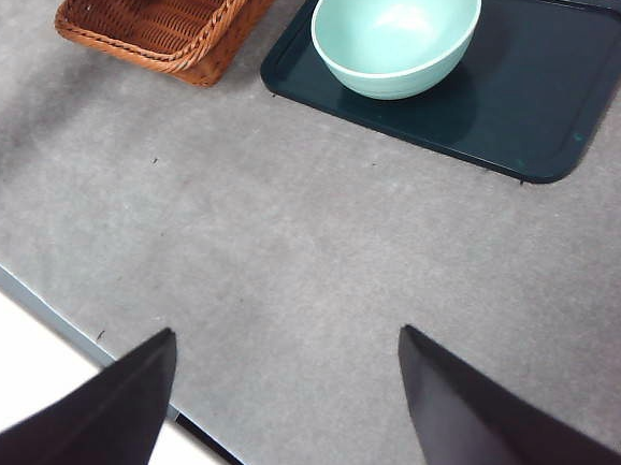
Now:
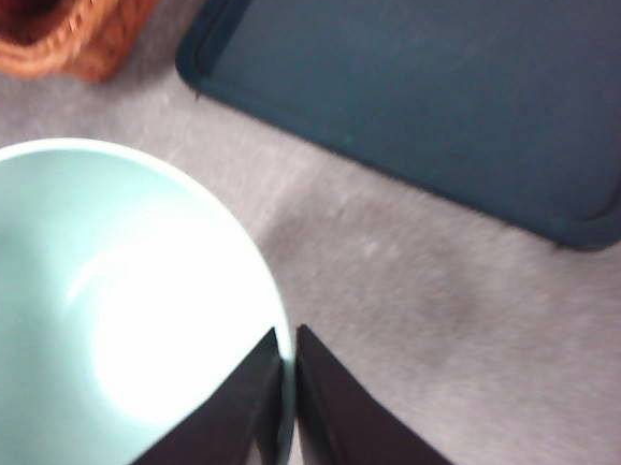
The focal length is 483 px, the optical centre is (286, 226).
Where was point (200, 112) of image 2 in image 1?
[275, 104]
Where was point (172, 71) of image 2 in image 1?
[257, 78]
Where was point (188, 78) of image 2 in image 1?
[269, 82]
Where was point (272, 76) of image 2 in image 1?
[328, 79]
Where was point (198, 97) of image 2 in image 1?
[274, 95]
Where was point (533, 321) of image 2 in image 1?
[504, 229]
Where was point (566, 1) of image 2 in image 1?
[534, 27]
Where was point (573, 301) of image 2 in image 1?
[532, 215]
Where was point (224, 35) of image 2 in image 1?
[294, 54]
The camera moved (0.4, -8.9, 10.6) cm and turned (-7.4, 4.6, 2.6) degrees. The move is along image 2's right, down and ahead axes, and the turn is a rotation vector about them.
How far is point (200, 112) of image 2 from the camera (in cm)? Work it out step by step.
Same point in image 1: (275, 104)
Lens distortion: small
Corrected for the turn = (275, 104) rotated by (7.4, -4.6, -2.6) degrees = (227, 36)
Parallax in y = 36 − 112 = -76 px
Pixels from centre = 36 − 226 = -190 px
Depth = (focal length × move down − pixels from centre × move ahead) / parallax = (483 × (-8.9) − (-190) × 10.6) / (-76) = (-4298.7 − (-2014)) / (-76) = -2284.7 / (-76) = 30.1 cm
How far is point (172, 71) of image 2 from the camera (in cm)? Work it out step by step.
Same point in image 1: (257, 78)
Lens distortion: small
Corrected for the turn = (257, 78) rotated by (7.4, -4.6, -2.6) degrees = (207, 7)
Parallax in y = 7 − 71 = -64 px
Pixels from centre = 7 − 226 = -219 px
Depth = (focal length × move down − pixels from centre × move ahead) / parallax = (483 × (-8.9) − (-219) × 10.6) / (-64) = (-4298.7 − (-2321.4)) / (-64) = -1977.3 / (-64) = 30.9 cm
